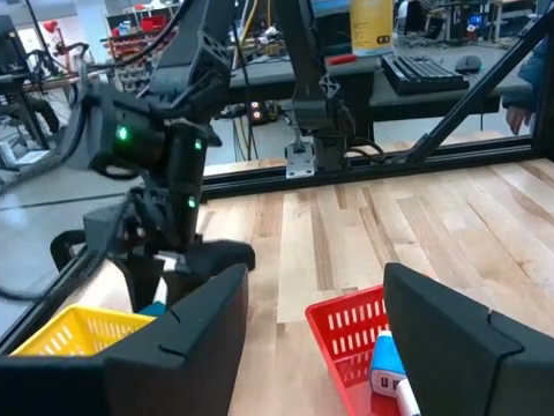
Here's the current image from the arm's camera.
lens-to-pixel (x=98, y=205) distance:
111.3 inches
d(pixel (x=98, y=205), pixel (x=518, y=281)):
115.2 inches
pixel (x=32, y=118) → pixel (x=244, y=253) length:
167.6 inches
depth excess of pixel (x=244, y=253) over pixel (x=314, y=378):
1.9 inches
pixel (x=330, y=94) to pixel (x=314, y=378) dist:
16.7 inches
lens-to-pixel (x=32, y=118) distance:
147.6 inches
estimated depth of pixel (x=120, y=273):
19.7 inches
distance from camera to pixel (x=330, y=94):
23.0 inches
